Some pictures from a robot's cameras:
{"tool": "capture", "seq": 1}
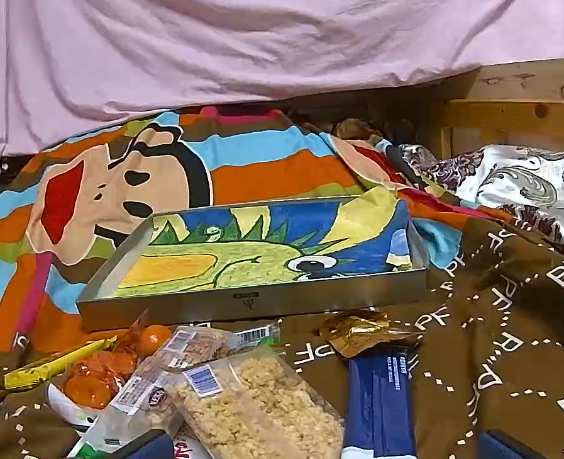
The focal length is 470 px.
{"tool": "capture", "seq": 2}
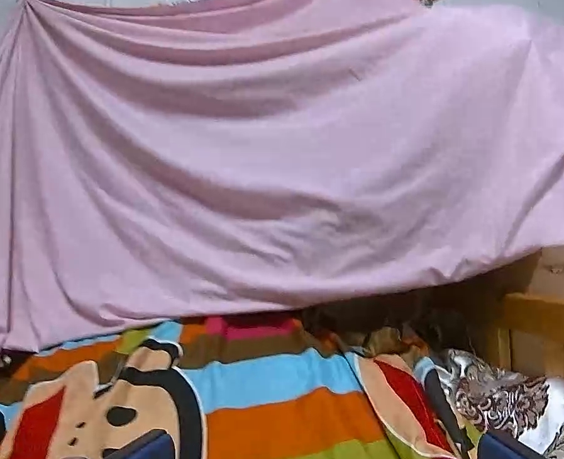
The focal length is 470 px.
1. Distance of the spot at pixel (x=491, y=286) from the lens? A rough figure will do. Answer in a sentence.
The photo places the spot at pixel (x=491, y=286) at a depth of 716 mm.
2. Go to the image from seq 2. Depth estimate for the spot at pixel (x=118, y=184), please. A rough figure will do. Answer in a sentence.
Looking through the camera, the spot at pixel (x=118, y=184) is about 890 mm away.
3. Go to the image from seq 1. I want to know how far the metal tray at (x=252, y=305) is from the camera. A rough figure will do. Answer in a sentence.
The camera sees the metal tray at (x=252, y=305) at a depth of 425 mm.
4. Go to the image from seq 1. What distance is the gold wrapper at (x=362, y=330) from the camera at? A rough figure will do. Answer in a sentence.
The estimated depth of the gold wrapper at (x=362, y=330) from the camera is 336 mm.
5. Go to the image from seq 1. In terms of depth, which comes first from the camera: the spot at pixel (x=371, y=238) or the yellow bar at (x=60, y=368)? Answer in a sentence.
Checking the spot at pixel (x=371, y=238) against the yellow bar at (x=60, y=368), the one with less depth is the yellow bar at (x=60, y=368).
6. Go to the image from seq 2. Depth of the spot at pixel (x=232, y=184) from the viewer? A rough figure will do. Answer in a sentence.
The distance from the camera to the spot at pixel (x=232, y=184) comes out to 779 mm.
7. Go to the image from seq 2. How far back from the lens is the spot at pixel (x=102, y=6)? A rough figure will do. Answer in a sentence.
The distance from the camera to the spot at pixel (x=102, y=6) comes out to 1087 mm.
